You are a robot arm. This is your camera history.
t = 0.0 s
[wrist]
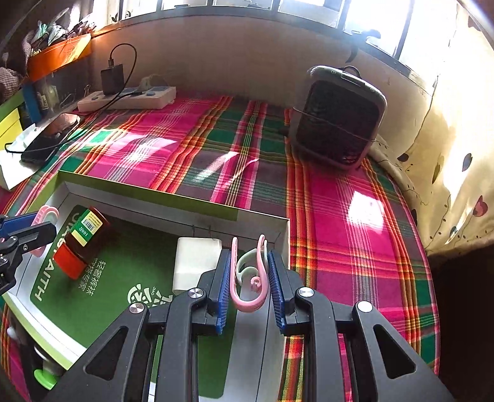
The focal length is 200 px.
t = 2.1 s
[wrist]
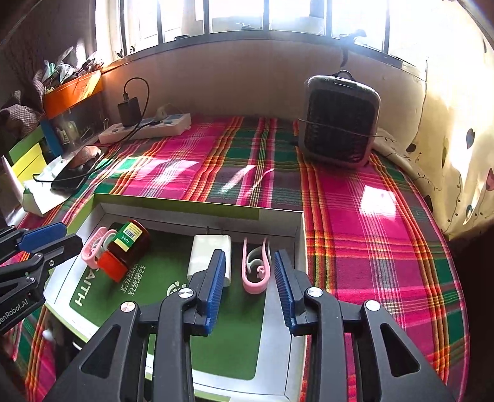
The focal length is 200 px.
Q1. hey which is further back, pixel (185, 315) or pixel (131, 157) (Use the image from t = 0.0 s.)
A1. pixel (131, 157)

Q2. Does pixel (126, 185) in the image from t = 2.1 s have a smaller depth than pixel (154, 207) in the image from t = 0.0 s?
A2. no

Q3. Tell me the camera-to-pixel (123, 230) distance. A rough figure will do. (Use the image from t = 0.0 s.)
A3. 0.14 meters

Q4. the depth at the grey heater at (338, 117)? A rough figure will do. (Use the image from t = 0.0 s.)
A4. 0.21 meters

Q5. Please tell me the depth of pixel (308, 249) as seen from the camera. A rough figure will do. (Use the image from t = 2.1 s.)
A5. 0.17 meters

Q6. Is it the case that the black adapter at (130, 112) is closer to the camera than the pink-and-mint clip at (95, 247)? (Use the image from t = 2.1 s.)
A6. no

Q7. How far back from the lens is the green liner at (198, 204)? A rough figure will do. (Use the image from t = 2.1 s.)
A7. 0.17 meters

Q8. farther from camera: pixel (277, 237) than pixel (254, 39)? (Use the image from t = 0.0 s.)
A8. no

